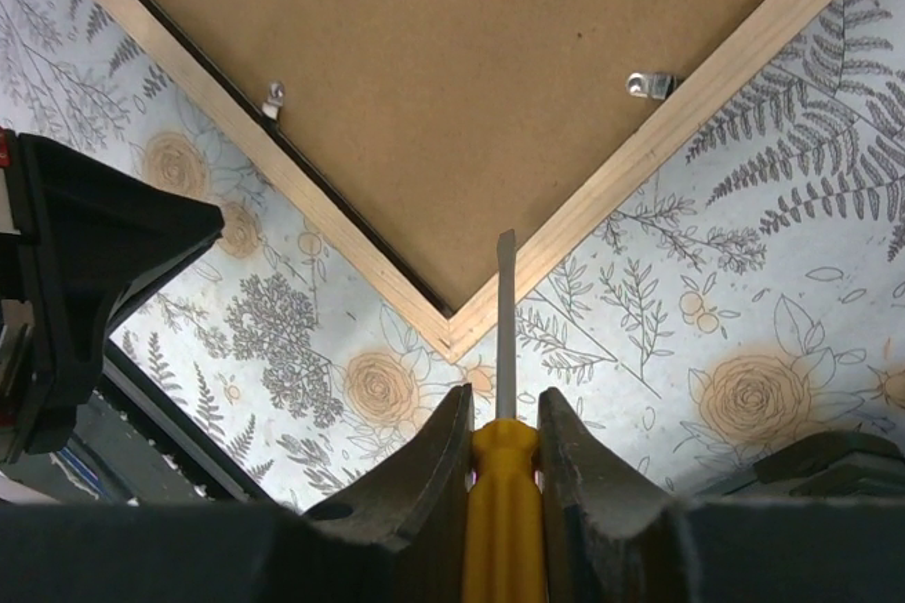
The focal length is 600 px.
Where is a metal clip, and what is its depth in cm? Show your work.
Position in the image: (647, 84)
Endpoints: (627, 86), (676, 86)
Size in the image = 676 − 627 = 49 px
Actual size ≈ 1.7 cm
Depth = focal length × actual size ÷ size in the image = 600 × 1.7 ÷ 49 = 20.8 cm
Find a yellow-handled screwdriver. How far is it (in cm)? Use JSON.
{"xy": [505, 591], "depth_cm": 9.5}
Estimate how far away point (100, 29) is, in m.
0.281
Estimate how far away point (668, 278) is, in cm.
23.9
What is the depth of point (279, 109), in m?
0.254
